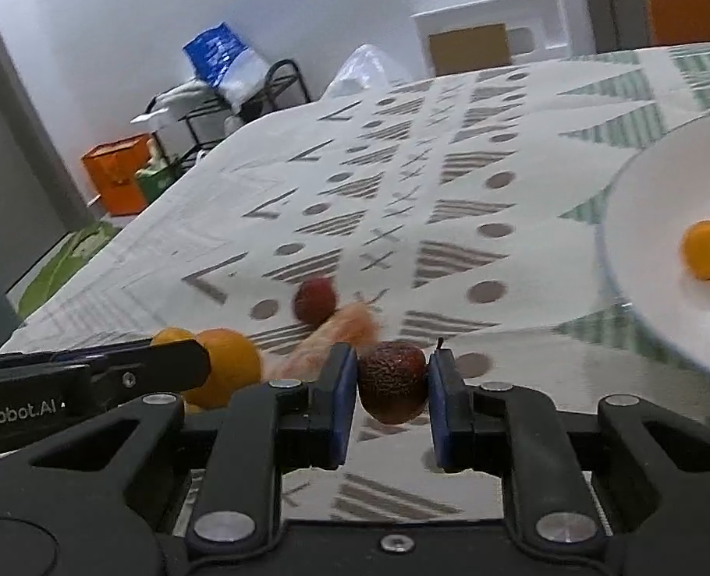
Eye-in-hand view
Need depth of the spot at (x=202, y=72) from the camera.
182.5 cm from the camera.
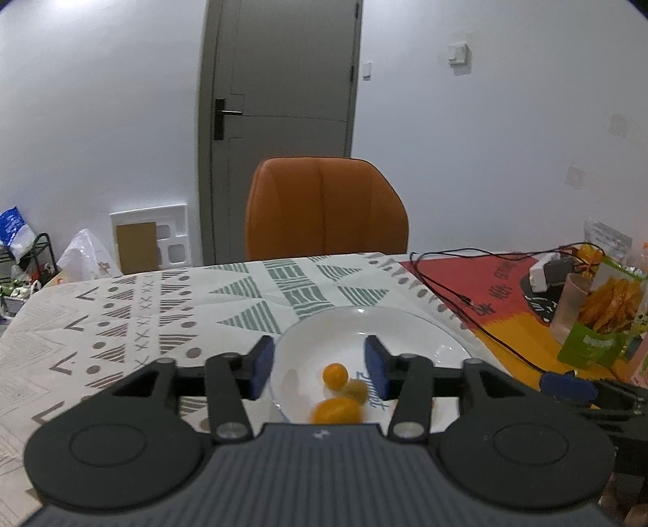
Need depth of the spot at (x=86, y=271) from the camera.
120.8 cm from the camera.
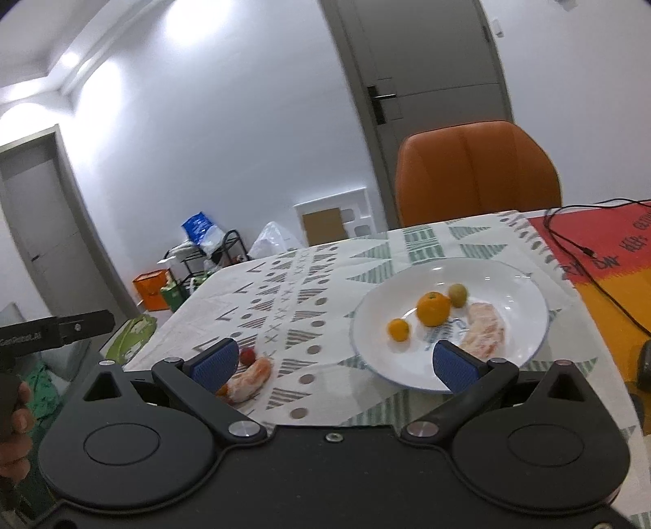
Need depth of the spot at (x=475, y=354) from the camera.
24.9 cm from the camera.
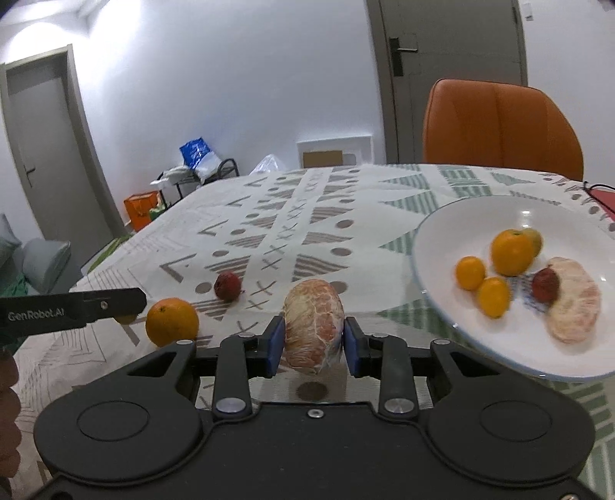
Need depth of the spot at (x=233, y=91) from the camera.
156.6 cm from the camera.
